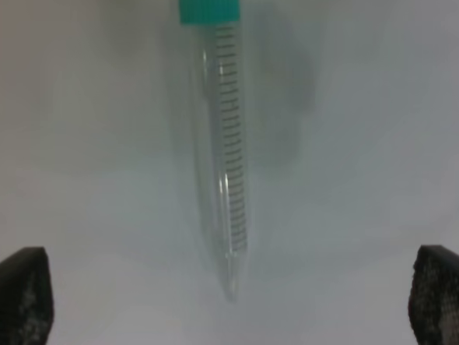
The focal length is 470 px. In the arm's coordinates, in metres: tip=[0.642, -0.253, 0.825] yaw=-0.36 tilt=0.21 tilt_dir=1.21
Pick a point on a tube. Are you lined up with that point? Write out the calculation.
Tube: at (219, 150)
Spot straight below the gripper: (216, 195)
Offset right in the picture ≈ 0.001 m
Offset up in the picture ≈ 0.018 m
Picture right, in the arm's axes = (cos(yaw), sin(yaw)) = (cos(-0.36), sin(-0.36)) = (0.936, -0.352)
Picture up, in the arm's axes = (-sin(yaw), cos(yaw)) = (0.352, 0.936)
Move = offset right · picture right + offset up · picture up = 0.001 · (0.936, -0.352) + 0.018 · (0.352, 0.936) = (0.007, 0.016) m
Target = tip + move = (0.642, -0.253) + (0.007, 0.016) = (0.649, -0.237) m
Distance to move = √(0.007² + 0.016²) = 0.017 m
Lined up (within 0.02 m)? 0.017 < 0.02, so yes
